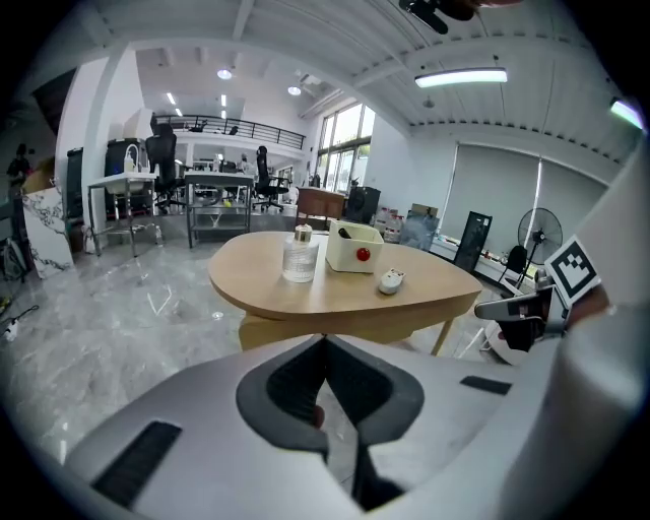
Question: Which lies at a shorter distance from the camera: the table at 335,296 or point 356,163? Reply in plain English.
Answer: The table at 335,296 is in front.

Question: depth from camera for point 378,207
Reply in plain English.
Answer: Approximately 3.90 metres.

Question: Which has more distance from the camera: point 380,142 or point 440,259? Reply in plain English.
Answer: It's point 380,142.

